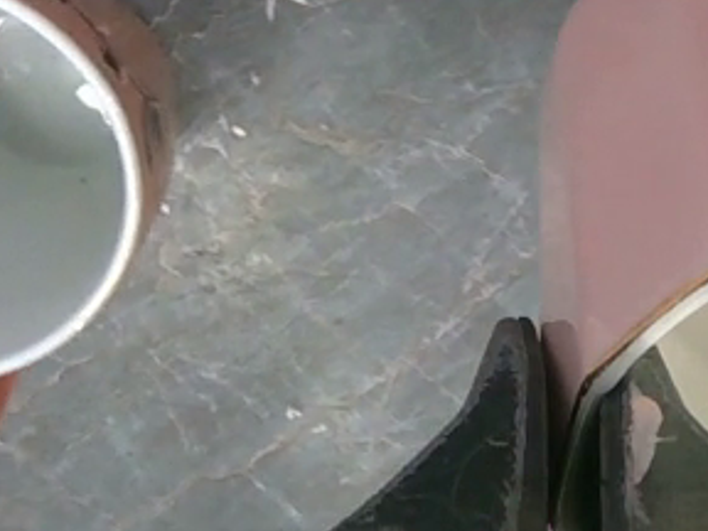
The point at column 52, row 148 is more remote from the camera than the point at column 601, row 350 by 212 mm.
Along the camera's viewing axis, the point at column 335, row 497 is 354 mm out.
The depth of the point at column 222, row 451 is 350 mm.
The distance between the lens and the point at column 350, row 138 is 315 mm.
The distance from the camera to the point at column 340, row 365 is 339 mm.
